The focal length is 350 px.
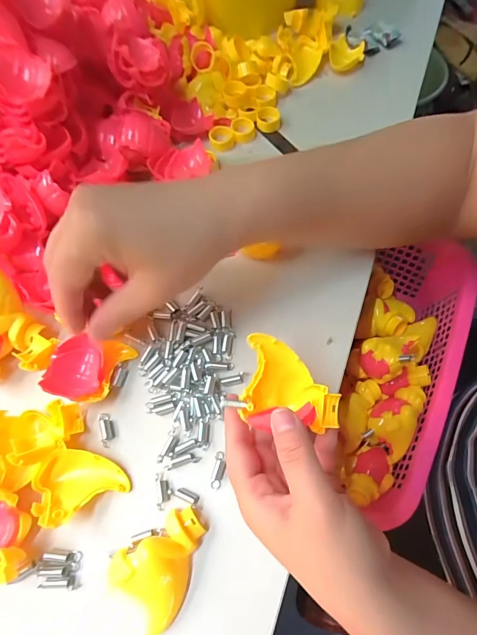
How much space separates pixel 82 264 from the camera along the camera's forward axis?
222mm

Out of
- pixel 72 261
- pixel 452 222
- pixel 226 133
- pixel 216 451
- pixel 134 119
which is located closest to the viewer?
pixel 72 261

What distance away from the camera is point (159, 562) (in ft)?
0.690

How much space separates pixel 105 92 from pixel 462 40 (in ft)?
4.817

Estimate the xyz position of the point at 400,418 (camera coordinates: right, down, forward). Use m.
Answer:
(0.163, 0.104, 0.317)

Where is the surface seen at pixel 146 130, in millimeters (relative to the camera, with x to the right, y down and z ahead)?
(-79, -161, 380)

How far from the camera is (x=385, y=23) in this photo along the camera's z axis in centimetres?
48.8

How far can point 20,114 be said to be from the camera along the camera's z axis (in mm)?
338

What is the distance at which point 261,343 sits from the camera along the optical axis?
0.231m

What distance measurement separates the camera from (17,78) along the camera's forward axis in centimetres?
33.3

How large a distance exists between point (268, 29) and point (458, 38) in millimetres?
1144

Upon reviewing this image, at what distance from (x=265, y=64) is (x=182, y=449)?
0.441 m

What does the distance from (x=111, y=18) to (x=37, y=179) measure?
179mm

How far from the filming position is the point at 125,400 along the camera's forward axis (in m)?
0.292

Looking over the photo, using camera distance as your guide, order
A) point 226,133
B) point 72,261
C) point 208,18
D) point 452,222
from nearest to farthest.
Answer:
1. point 72,261
2. point 452,222
3. point 226,133
4. point 208,18

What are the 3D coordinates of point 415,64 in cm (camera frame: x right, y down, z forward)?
(22.3, -30.0, 48.2)

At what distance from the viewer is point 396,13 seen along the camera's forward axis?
50.1 cm

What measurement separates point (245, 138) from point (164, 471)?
13.98 inches

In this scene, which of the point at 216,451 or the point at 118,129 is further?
the point at 118,129

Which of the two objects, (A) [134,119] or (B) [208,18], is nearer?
(A) [134,119]

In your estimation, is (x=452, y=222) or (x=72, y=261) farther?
(x=452, y=222)

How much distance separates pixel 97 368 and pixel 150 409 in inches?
2.12

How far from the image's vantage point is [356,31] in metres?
0.489
